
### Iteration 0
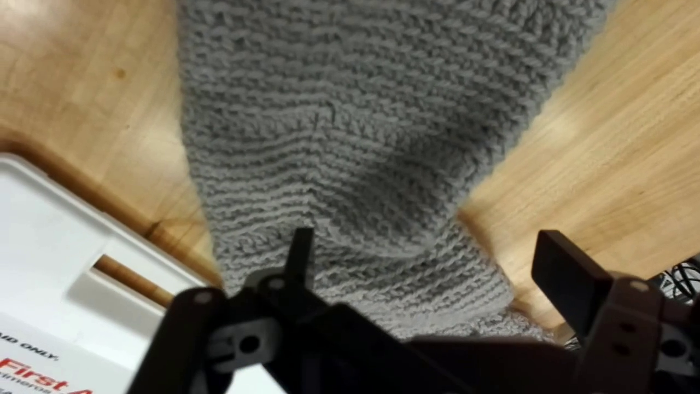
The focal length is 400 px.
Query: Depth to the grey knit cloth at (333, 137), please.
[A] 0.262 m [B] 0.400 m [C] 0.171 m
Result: C

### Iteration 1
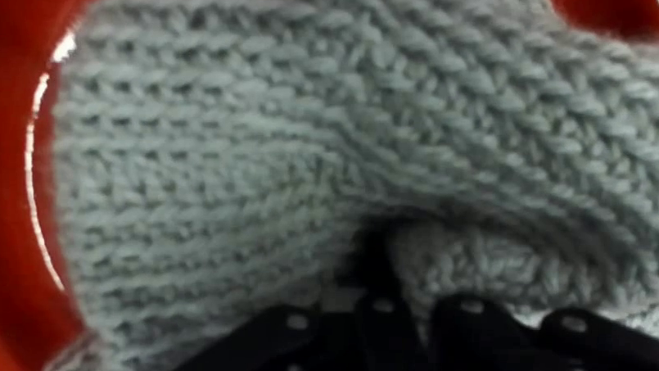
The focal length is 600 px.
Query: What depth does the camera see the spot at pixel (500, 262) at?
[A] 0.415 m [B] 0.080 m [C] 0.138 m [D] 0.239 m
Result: C
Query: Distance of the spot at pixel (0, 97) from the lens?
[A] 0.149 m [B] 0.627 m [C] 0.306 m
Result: A

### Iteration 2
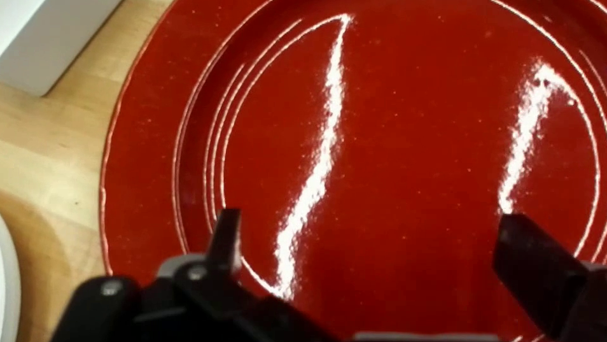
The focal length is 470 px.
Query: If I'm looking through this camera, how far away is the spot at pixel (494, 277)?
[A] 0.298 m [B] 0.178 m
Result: B
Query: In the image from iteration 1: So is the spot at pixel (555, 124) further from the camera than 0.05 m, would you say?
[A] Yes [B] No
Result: A
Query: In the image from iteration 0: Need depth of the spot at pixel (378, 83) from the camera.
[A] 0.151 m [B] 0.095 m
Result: A
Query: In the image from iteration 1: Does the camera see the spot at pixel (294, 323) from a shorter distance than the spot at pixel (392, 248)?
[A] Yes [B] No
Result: A
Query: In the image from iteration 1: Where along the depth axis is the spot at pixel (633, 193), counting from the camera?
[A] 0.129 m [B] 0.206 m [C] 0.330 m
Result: A
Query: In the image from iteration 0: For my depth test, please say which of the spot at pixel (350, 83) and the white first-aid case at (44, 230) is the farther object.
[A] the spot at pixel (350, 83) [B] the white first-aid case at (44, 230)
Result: B
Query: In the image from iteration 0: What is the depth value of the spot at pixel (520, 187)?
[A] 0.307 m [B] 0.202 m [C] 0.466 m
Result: B
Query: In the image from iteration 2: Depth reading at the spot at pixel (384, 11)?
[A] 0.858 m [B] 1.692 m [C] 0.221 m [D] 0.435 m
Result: C
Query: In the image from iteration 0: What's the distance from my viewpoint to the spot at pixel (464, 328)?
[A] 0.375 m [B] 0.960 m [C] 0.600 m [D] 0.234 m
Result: D
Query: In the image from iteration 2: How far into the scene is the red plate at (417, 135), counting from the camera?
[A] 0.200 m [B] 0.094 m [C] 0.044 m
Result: A
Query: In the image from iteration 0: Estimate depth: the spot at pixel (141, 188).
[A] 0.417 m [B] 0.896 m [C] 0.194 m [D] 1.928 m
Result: C
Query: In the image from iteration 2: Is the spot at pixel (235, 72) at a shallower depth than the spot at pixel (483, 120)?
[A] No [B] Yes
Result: A
